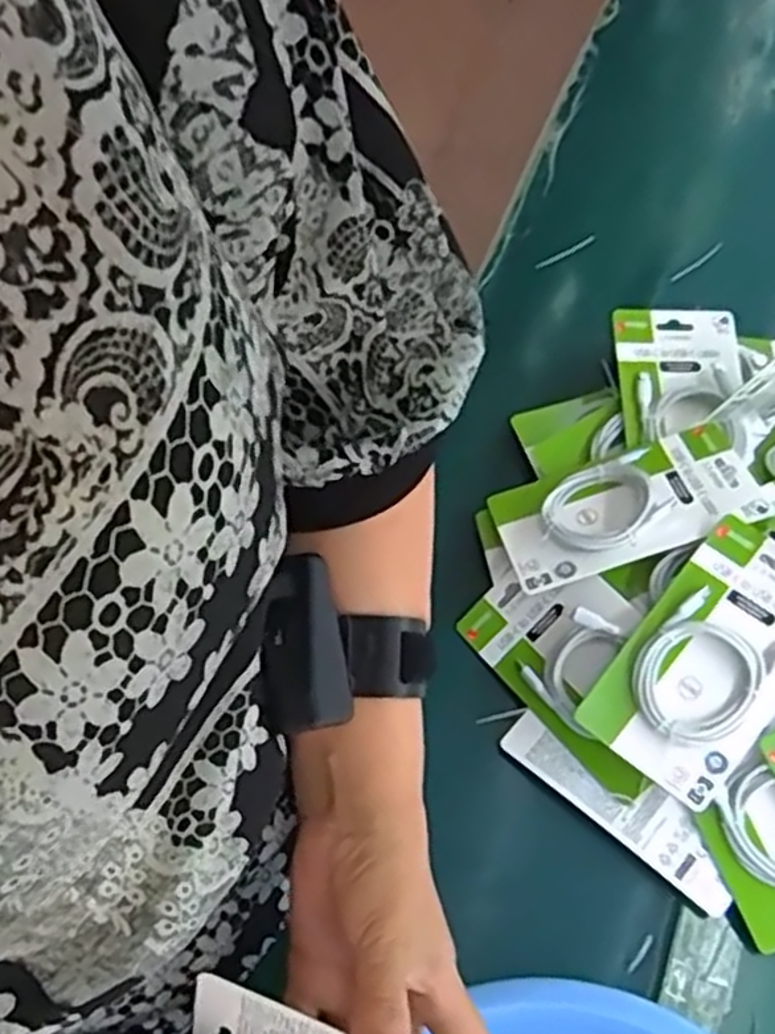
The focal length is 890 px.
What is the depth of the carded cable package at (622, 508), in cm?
65.8
